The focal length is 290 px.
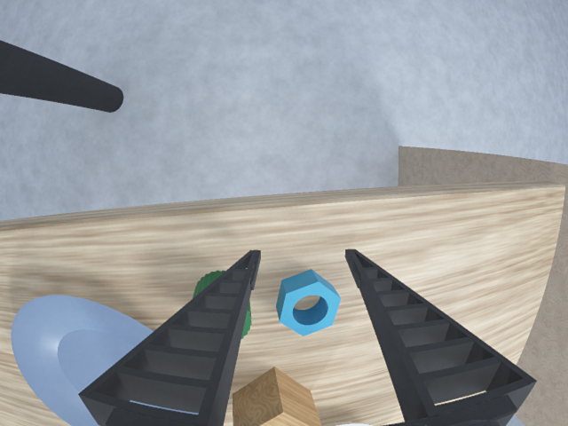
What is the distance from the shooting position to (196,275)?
0.520 ft

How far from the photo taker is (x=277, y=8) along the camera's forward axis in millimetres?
801

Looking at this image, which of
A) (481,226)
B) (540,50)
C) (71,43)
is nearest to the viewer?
(481,226)

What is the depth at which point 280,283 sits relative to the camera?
0.547 ft

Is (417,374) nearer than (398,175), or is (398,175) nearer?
(417,374)

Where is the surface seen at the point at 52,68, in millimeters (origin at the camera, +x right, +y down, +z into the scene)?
(-463, -289, 401)

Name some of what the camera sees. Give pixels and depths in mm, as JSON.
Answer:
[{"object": "nut", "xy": [310, 315], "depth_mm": 167}, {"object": "cube", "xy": [274, 402], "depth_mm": 153}, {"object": "plate", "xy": [71, 350], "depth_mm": 154}]

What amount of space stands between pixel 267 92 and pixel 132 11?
1.862 feet

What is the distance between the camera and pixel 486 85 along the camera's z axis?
3.189 ft

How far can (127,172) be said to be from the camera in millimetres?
858

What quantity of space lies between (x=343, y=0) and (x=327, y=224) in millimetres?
1018

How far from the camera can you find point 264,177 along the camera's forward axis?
3.060 feet

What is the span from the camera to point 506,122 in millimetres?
1027

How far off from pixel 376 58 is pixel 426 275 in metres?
0.946

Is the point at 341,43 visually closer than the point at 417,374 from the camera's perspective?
No

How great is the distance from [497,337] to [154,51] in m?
1.069

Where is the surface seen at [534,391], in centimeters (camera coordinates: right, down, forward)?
(54.6, 38.9, 37.6)

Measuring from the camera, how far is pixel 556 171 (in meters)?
0.370
